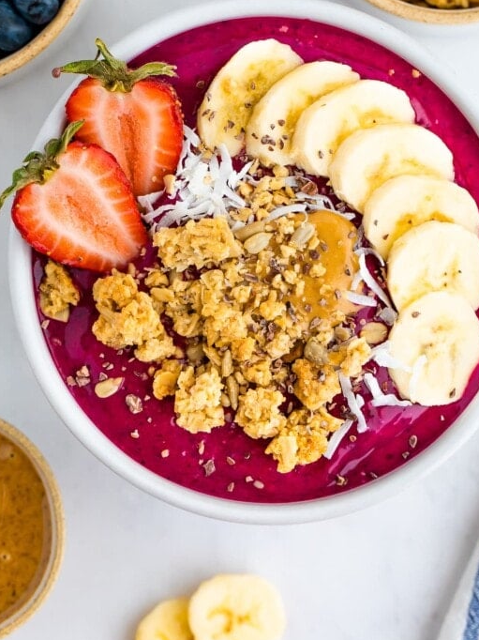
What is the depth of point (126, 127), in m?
0.581
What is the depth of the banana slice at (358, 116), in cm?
58.3
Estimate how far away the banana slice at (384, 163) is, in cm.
58.1
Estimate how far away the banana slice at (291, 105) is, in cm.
58.6
